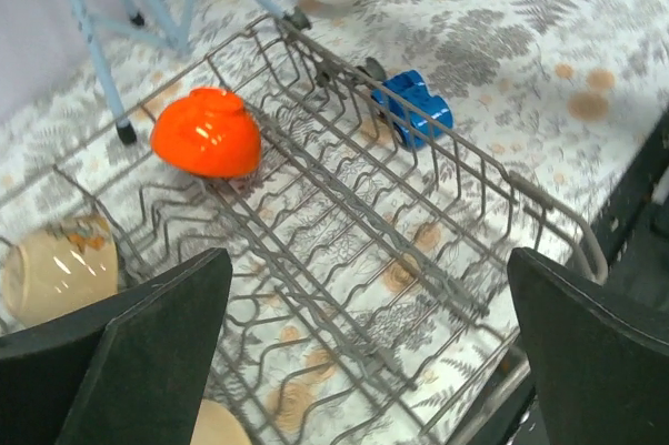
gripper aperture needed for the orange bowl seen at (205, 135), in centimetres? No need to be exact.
approximately 10 cm
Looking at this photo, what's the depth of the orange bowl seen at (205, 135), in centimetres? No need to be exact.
approximately 45 cm
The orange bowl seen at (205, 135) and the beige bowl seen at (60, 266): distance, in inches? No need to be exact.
approximately 6 in
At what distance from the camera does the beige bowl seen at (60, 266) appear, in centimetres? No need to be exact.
approximately 39 cm
